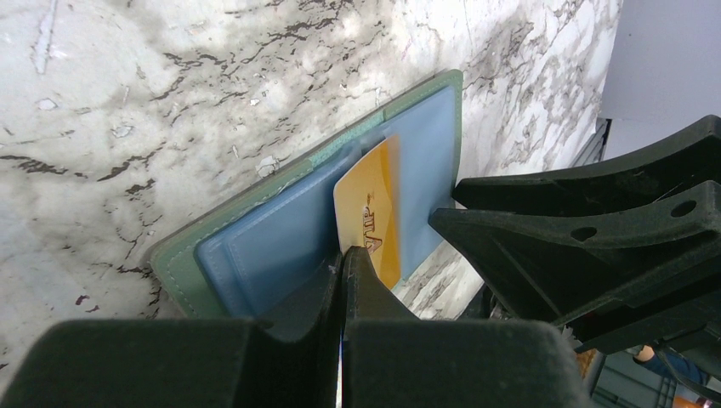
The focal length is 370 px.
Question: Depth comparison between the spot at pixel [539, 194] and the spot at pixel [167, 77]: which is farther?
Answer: The spot at pixel [539, 194] lies farther out.

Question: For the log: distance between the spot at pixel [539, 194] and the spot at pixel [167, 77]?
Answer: They're about 17.7 centimeters apart.

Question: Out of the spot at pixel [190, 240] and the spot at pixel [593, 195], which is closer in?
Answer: I'd say the spot at pixel [190, 240].

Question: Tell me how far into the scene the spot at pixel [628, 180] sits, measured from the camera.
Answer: It's 16.8 centimeters away.

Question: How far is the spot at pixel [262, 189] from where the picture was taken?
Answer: Close to 11.9 centimeters.

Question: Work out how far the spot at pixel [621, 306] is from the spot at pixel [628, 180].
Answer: The distance is about 5.7 centimeters.

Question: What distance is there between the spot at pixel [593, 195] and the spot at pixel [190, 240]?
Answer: Straight line: 18.0 centimeters.

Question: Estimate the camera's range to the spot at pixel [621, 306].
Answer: Somewhere near 16.1 centimeters.

